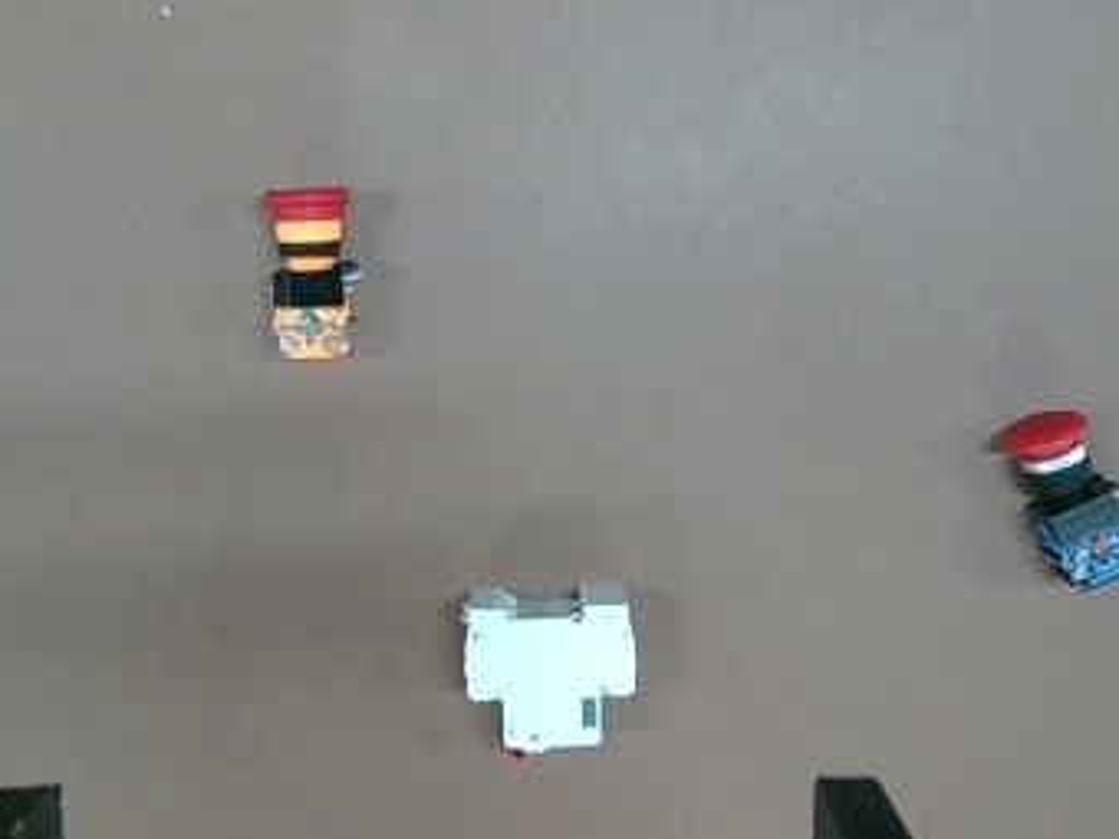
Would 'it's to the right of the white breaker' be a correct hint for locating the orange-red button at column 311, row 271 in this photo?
no
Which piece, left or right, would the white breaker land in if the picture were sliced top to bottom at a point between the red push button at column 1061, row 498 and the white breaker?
left
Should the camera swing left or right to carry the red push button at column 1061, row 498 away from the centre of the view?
left
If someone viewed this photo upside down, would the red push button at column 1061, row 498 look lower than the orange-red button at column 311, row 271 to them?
no
